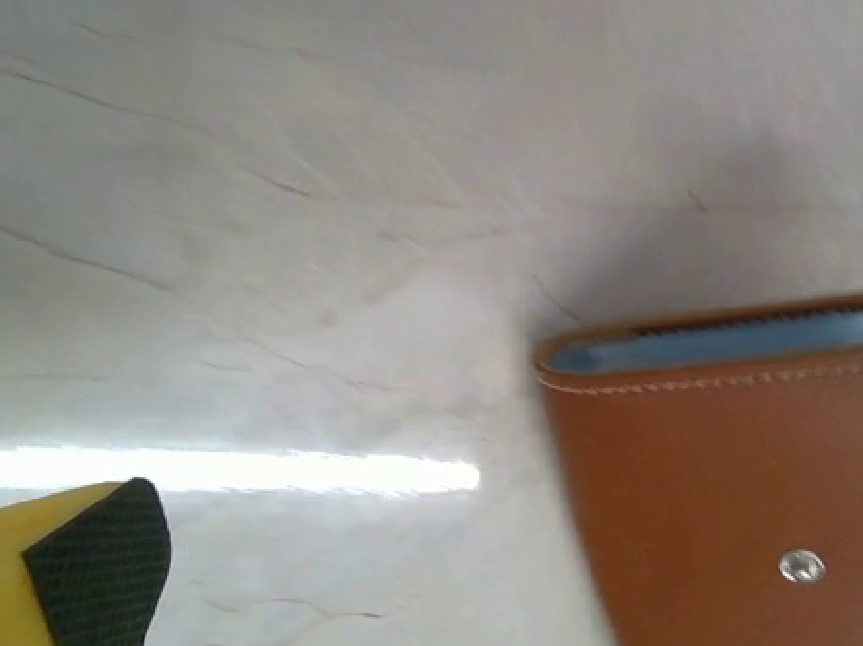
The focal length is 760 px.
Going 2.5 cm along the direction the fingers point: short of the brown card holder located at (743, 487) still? Yes
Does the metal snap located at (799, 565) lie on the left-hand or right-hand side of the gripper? Right
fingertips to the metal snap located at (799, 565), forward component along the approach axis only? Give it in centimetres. Approximately 4.3 cm
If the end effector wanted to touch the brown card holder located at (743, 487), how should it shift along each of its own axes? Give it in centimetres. Right 4.1 cm / down 3.9 cm / forward 4.6 cm
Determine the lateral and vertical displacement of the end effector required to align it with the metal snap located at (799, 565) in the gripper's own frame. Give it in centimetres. Right 5.5 cm / down 5.8 cm
